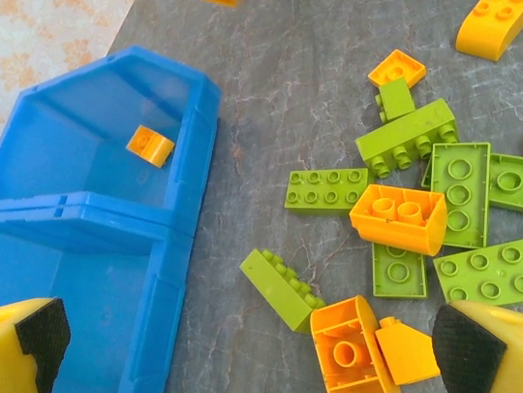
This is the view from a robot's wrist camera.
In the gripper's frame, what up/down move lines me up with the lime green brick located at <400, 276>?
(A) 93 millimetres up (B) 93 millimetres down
(B) 93 millimetres down

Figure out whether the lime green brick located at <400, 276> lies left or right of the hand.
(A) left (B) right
(B) right

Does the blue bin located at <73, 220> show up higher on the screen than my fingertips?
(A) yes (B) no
(A) yes

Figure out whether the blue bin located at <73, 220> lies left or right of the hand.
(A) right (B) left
(B) left

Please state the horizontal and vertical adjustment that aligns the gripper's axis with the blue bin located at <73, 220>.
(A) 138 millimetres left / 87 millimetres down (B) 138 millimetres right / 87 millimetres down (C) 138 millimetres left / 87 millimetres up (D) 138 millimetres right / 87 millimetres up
(A) 138 millimetres left / 87 millimetres down

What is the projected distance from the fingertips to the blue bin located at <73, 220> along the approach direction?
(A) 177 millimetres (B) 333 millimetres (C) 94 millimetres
(A) 177 millimetres

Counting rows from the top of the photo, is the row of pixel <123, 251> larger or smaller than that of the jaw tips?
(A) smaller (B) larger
(A) smaller

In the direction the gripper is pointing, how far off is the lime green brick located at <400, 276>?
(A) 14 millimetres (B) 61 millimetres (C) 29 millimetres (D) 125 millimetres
(D) 125 millimetres

